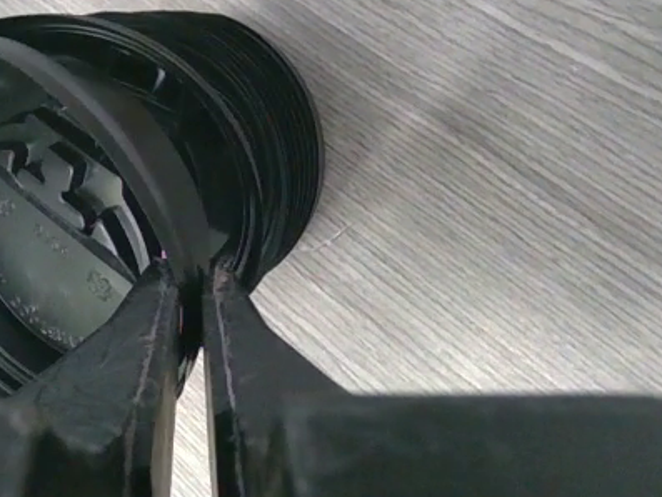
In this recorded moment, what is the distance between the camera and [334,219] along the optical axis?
237mm

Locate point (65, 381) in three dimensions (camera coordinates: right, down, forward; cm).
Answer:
(-3.2, 1.6, 8.4)

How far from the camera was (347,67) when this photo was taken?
22.6 centimetres

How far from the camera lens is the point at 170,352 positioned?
4.48 inches

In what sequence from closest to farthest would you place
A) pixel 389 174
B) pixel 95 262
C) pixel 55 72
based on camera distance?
pixel 55 72, pixel 95 262, pixel 389 174

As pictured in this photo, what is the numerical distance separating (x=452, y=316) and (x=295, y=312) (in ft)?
0.17

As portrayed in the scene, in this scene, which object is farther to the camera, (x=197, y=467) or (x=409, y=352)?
(x=197, y=467)

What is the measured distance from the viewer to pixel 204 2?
241mm

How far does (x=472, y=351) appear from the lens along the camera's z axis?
0.23 metres

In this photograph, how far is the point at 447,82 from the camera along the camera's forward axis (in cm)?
21.6

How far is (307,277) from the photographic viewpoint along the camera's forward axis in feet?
0.80

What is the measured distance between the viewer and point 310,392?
0.280 ft

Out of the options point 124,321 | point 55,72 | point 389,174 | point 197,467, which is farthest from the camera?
point 197,467

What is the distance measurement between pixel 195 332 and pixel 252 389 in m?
0.05

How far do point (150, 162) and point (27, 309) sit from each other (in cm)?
6.6

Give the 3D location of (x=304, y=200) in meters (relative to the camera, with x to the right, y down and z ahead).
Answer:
(-0.009, -0.014, 0.215)

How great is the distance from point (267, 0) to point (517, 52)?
80 mm

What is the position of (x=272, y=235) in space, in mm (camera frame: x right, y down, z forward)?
(-15, -3, 186)

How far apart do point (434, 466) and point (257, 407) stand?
48 millimetres

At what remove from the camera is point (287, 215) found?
199 millimetres

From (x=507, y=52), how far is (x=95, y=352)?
0.15m

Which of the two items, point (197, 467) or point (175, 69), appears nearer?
point (175, 69)

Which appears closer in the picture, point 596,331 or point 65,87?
point 65,87
